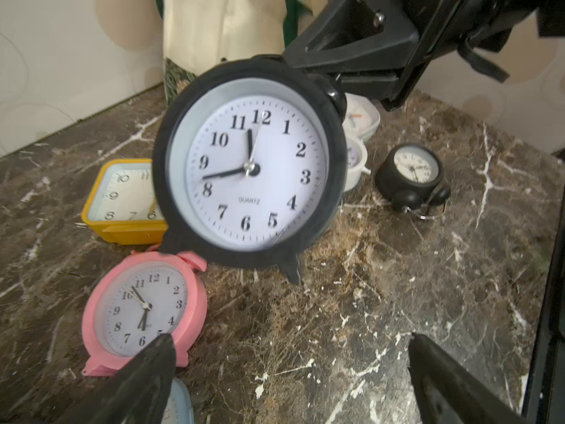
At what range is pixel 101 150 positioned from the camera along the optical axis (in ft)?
1.294

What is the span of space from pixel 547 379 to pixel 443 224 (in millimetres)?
189

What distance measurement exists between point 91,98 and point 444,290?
0.654 m

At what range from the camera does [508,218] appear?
35.2 cm

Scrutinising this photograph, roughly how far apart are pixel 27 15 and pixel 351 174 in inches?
20.03

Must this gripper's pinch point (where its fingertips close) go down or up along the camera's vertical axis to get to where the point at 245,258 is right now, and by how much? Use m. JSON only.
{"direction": "up", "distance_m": 0.029}

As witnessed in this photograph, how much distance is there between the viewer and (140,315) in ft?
0.806

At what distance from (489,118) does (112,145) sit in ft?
2.498

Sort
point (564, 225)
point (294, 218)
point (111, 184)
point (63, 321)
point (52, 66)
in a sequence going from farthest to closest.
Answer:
point (52, 66) > point (564, 225) > point (111, 184) > point (63, 321) > point (294, 218)

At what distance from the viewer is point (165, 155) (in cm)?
12.7

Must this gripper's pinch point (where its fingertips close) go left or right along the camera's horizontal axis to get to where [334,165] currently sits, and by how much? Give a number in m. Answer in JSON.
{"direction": "right", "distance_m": 0.021}

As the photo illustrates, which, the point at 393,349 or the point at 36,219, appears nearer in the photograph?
the point at 393,349

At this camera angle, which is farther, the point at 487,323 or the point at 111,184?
the point at 111,184

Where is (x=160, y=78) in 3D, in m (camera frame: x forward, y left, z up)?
(0.525, 0.264, 0.271)

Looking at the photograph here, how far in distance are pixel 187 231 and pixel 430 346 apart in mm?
115

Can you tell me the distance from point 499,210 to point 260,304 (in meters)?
0.390

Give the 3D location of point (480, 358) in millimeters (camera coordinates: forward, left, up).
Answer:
(255, -222, -153)

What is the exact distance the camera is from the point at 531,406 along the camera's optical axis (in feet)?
0.767

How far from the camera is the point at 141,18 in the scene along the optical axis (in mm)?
450

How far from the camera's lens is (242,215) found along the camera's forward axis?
5.09 inches

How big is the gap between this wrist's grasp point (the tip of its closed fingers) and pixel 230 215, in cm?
6.8

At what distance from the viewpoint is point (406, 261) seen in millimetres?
311

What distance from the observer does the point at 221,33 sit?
0.322 m

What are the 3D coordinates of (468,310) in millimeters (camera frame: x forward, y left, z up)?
(282, -228, -113)

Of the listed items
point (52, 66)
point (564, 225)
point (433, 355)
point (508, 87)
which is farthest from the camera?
point (508, 87)

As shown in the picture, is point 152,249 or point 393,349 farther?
point 152,249

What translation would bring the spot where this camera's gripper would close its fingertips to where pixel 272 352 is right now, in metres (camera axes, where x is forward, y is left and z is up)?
(0.159, 0.015, -0.090)
